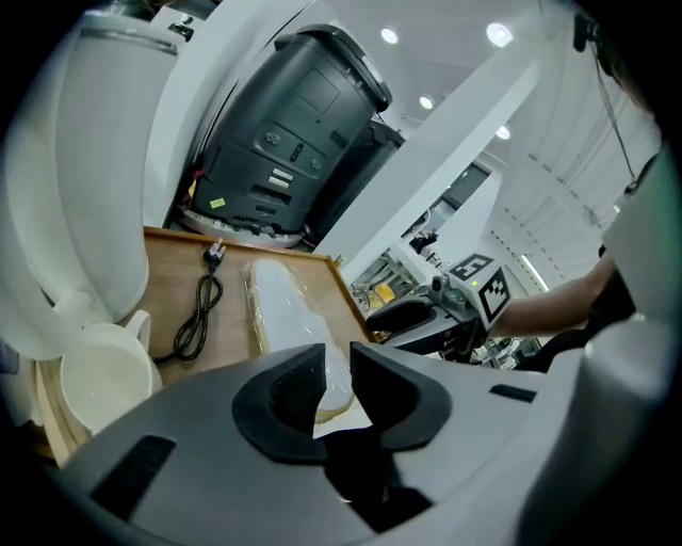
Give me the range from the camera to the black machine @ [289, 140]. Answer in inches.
20.3
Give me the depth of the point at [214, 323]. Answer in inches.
7.1
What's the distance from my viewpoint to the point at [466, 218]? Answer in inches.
163.9
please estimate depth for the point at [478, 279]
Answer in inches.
6.1
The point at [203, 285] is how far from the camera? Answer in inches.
7.6
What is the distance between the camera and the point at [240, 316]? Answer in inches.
8.4
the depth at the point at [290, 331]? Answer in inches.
8.8
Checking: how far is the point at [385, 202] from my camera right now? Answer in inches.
27.2
